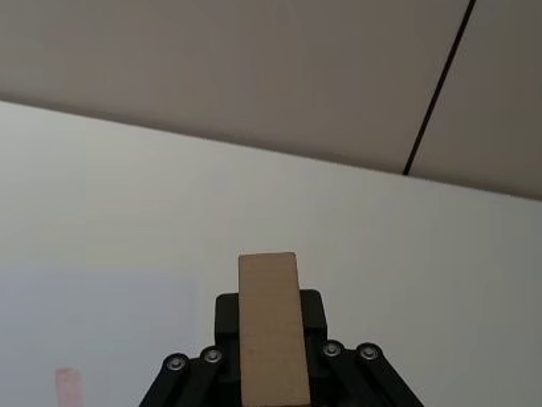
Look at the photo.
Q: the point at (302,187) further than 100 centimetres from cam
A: no
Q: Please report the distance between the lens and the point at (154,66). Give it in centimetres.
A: approx. 44.6 centimetres
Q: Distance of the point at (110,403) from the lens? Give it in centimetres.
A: approx. 30.8 centimetres
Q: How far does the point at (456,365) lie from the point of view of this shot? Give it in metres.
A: approx. 0.377 metres
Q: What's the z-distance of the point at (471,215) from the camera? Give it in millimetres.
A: approx. 462 millimetres
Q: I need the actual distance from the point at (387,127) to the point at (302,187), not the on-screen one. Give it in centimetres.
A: approx. 9.5 centimetres
